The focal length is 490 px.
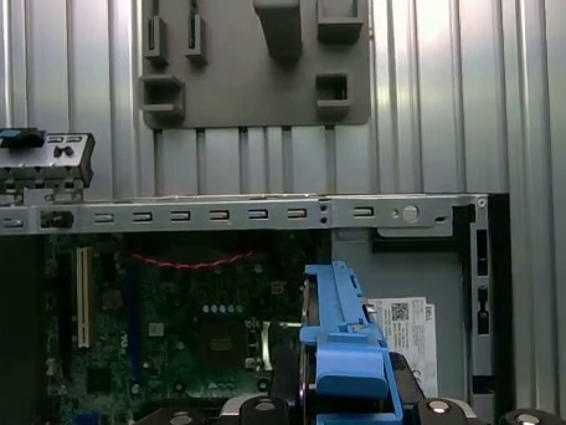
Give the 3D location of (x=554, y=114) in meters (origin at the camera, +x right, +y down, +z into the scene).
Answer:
(0.251, -0.090, 0.435)

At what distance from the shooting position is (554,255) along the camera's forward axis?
1.441ft

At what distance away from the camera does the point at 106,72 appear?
45.7 cm

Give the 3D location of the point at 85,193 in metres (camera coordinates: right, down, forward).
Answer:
(-0.183, -0.018, 0.463)

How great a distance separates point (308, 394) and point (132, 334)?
0.352 metres

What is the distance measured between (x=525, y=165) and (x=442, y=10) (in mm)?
163

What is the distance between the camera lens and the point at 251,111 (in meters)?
0.445

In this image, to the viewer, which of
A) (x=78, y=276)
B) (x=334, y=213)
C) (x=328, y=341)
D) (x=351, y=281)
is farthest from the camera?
(x=78, y=276)

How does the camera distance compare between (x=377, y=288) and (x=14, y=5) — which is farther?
(x=14, y=5)

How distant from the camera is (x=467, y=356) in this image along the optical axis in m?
0.287

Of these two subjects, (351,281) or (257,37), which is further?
(257,37)

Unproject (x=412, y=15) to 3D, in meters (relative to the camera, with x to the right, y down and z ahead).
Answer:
(0.121, -0.184, 0.442)

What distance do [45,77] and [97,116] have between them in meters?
0.062

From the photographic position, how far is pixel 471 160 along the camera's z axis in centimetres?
44.0

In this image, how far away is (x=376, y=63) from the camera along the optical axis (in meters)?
0.442

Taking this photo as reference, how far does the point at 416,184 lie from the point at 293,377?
34.3 centimetres

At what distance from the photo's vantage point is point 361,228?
0.290 m

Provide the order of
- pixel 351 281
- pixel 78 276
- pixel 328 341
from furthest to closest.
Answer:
pixel 78 276 > pixel 351 281 > pixel 328 341

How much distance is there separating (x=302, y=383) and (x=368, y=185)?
0.334 m

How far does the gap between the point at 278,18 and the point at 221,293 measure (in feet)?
0.769

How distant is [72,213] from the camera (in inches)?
11.25

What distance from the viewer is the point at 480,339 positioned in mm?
279

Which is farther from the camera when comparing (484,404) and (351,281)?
(484,404)
